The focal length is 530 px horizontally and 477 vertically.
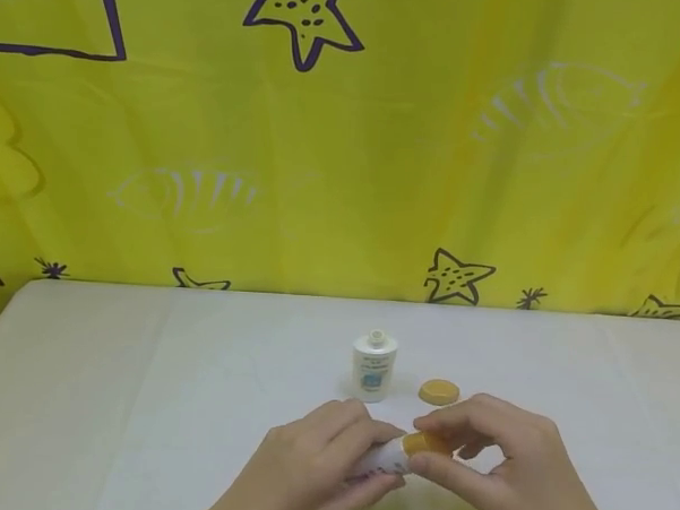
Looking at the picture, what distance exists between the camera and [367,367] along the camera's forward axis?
51.9 cm

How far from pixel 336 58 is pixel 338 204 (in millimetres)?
182

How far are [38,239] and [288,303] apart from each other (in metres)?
0.302

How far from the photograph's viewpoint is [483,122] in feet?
1.580

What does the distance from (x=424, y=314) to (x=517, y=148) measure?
27.0 cm

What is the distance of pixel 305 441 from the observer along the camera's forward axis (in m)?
0.387

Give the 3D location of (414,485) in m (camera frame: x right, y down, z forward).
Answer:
(0.071, 0.242, 0.505)

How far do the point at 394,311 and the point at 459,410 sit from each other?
30.3 centimetres

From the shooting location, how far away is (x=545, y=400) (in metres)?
0.571

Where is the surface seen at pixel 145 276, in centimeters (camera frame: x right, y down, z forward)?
(-24.4, 3.0, 68.9)

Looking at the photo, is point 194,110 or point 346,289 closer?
point 194,110

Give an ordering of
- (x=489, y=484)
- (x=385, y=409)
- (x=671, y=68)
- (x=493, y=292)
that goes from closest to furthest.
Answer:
(x=489, y=484), (x=671, y=68), (x=385, y=409), (x=493, y=292)

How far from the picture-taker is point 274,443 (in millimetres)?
398

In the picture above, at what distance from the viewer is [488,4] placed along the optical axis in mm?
397

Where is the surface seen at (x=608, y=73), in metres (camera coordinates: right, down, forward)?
(0.225, -0.169, 0.433)

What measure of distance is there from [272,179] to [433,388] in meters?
0.300

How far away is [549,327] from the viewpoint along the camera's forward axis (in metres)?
0.656

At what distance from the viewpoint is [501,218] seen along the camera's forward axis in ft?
1.877

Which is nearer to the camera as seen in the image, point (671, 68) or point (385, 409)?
point (671, 68)

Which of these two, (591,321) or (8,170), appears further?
(591,321)

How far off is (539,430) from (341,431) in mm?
138

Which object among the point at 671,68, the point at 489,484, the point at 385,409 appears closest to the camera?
the point at 489,484

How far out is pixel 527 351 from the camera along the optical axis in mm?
628
